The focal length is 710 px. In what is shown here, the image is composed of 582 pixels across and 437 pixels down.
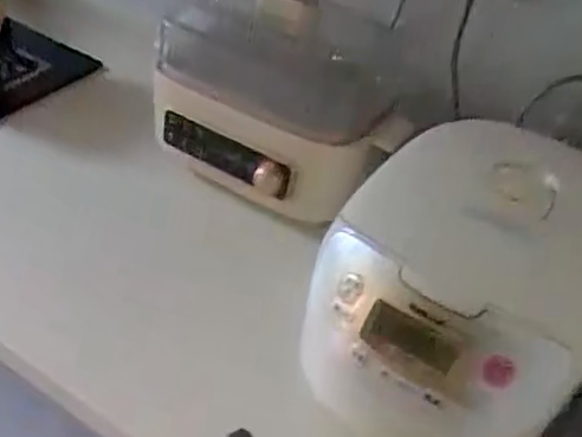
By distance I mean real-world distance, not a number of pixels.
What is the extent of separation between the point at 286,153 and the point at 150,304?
1.108ft

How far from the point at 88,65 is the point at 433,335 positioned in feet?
2.517

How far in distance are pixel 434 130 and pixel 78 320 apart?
64.1 centimetres

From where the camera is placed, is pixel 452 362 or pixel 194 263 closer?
pixel 452 362

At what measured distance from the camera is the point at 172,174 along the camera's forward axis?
3.325ft

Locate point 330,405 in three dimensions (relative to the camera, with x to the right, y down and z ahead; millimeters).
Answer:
(39, 183, 686)

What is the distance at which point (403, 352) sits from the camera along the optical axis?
58.1 cm

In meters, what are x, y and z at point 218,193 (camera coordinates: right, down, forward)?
(-0.099, -0.033, 0.966)

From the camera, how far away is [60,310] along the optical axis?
1.084 metres

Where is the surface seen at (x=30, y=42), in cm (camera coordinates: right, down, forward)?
(-43.6, -29.3, 118.8)

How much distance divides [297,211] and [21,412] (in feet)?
1.932

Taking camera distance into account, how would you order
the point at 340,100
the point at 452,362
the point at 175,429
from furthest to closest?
the point at 175,429, the point at 340,100, the point at 452,362

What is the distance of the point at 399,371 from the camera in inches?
22.88

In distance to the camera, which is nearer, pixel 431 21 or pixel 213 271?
pixel 431 21

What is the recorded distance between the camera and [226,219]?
0.973 meters

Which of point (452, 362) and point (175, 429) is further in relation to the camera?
point (175, 429)

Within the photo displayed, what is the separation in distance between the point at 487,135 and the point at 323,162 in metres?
0.207

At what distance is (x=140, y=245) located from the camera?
1.047m

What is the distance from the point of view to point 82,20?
3.746 ft

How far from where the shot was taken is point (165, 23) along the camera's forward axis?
3.099 ft

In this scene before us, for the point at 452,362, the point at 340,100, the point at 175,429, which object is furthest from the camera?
the point at 175,429

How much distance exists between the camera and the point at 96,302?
106.4 cm

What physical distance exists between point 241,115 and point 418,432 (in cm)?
43.8
